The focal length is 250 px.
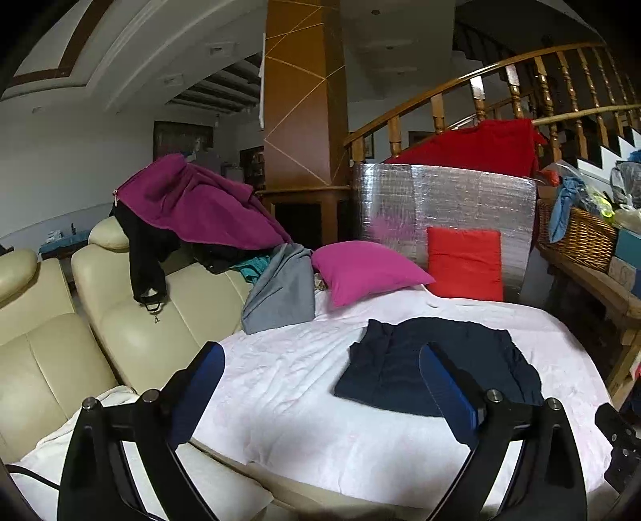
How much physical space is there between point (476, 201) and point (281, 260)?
103.6 centimetres

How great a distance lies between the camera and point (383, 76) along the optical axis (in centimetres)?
338.3

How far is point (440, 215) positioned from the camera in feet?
3.873

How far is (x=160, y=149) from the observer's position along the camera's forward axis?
10.747 ft

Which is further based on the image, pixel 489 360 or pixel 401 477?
pixel 489 360

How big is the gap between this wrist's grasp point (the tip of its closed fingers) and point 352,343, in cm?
56.4

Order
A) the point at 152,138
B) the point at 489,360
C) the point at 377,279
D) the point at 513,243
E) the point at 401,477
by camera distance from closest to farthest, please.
the point at 401,477 < the point at 489,360 < the point at 377,279 < the point at 513,243 < the point at 152,138

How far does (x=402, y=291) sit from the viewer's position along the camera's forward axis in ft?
3.043

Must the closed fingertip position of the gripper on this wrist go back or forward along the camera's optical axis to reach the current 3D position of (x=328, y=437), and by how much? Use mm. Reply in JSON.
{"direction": "forward", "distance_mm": 286}

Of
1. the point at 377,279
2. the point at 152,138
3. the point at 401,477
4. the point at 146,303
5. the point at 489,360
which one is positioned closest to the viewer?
the point at 401,477

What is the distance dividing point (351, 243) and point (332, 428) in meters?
0.735

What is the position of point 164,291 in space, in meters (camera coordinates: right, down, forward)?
(-0.440, 0.050, 0.607)

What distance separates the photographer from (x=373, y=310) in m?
0.893

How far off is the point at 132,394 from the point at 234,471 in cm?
37.4

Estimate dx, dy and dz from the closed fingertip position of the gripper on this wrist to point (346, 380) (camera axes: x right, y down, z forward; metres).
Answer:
(0.060, 0.191, 0.362)

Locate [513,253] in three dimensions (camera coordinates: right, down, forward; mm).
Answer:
(1064, -114, 1041)

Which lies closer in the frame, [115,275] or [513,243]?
[115,275]

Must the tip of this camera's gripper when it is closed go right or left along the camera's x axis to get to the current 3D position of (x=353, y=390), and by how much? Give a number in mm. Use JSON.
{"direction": "right", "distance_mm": 73}

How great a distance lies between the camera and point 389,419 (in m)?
0.446

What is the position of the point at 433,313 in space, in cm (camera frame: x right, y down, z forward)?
(43.9, 15.0, 86.8)

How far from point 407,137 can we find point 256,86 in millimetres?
2843

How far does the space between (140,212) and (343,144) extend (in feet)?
3.645

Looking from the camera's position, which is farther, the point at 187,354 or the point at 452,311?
the point at 452,311

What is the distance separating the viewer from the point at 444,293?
3.353 ft

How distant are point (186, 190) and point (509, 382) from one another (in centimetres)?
107.3

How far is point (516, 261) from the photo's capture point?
1045mm

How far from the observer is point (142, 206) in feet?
1.934
